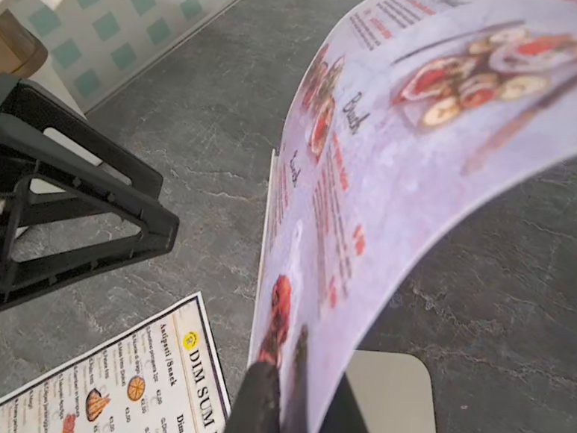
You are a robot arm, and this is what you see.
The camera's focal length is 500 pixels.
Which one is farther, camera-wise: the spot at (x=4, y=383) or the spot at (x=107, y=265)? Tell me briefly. The spot at (x=4, y=383) is the more distant one.
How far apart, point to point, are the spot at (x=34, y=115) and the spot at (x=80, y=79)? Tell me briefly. Close to 19.1 in.
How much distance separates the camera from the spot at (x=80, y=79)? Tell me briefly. It's roughly 25.9 in from the lens.
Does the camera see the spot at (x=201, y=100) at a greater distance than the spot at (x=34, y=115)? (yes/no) yes
